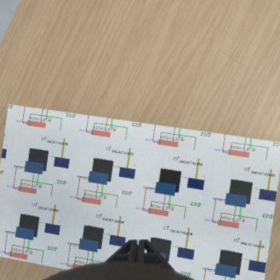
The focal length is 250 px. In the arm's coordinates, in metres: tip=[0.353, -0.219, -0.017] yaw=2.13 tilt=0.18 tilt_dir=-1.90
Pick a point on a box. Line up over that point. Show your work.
Box: pixel (136, 193)
Where the gripper would land: (153, 209)
Error right in the image ~ -0.012 m
Error up in the image ~ 0.012 m
Image right, in the arm's axes = (cos(yaw), sin(yaw)) = (cos(2.13), sin(2.13)) = (-0.531, 0.848)
Image up, in the arm's axes = (-sin(yaw), cos(yaw)) = (-0.848, -0.531)
Move = error right * image right + error up * image up = -0.012 * (-0.531, 0.848) + 0.012 * (-0.848, -0.531) = (-0.004, -0.017) m
New position = tip + move = (0.353, -0.219) + (-0.004, -0.017) = (0.349, -0.236) m
Length of the move = sqrt((-0.004)**2 + (-0.017)**2) = 0.017 m
Lined up to begin with (within 0.02 m)? 0.017 < 0.02, so yes
